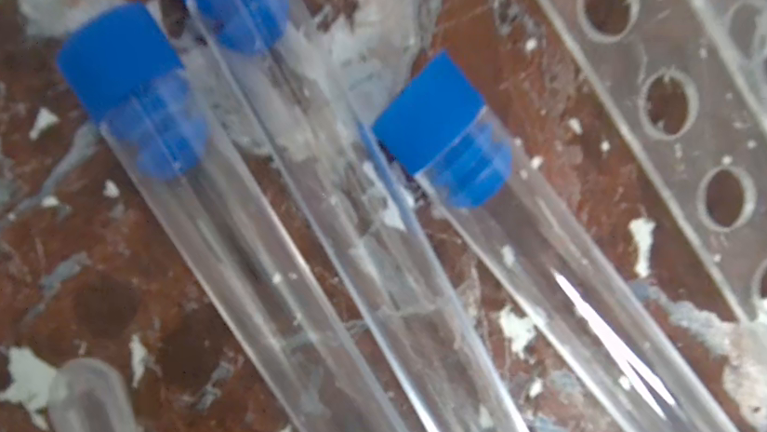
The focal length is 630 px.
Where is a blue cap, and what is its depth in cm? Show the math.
Position in the image: (434, 129)
Opposite edges: (405, 89), (495, 193)
Size in pixels = √((495 - 405)² + (193 - 89)²) = 138 px
Physical size ≈ 2.1 cm
Depth = focal length × physical size / size in pixels = 630 × 2.1 / 138 = 9.6 cm
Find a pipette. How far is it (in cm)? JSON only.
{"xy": [87, 409], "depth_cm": 10.2}
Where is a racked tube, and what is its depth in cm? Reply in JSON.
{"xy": [118, 63], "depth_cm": 9.0}
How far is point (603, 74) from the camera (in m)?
0.11
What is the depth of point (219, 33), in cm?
9.7
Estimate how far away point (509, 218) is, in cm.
11.1
